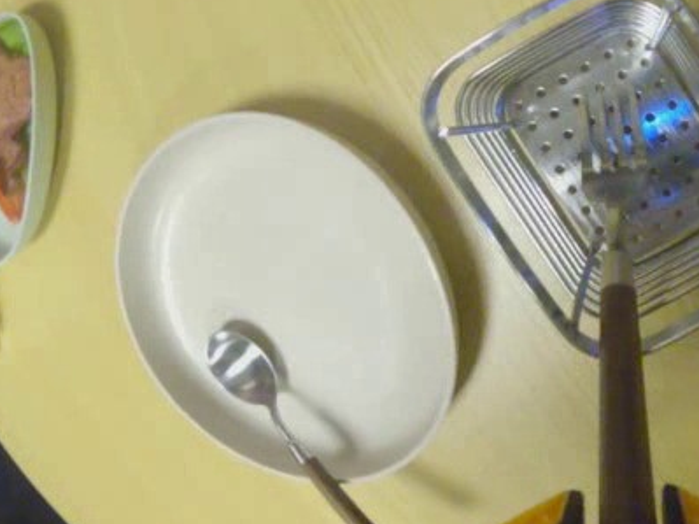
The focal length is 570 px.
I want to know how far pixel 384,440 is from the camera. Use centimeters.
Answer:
Estimated at 28.5 centimeters.
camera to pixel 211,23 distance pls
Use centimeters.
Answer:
Approximately 29.1 centimeters.
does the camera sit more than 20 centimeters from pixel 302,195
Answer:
Yes
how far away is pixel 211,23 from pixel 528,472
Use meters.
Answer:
About 0.325 meters.
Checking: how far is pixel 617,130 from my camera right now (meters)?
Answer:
Its depth is about 0.211 meters.
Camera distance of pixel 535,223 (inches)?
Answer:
The camera is 9.4 inches from pixel 535,223.
